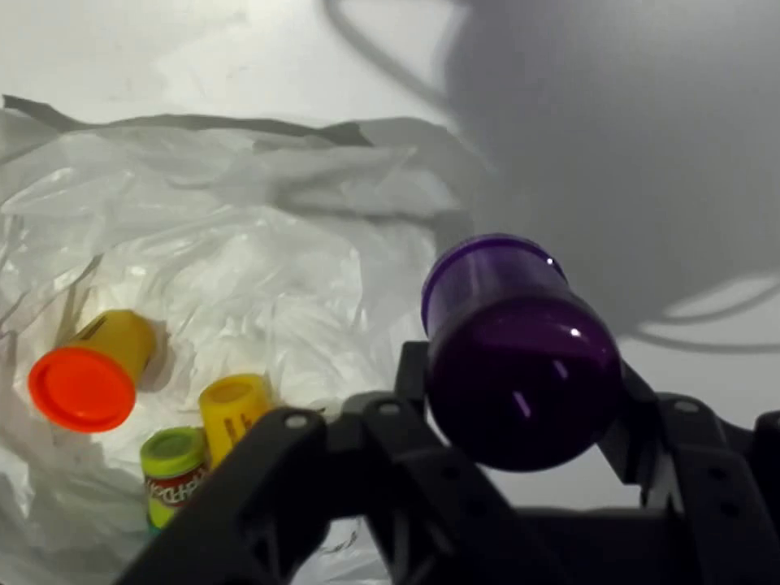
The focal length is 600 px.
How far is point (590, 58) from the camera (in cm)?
27.2
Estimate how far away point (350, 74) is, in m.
0.277
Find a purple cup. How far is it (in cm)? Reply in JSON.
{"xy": [525, 374], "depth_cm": 13.0}
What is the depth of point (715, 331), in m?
0.347
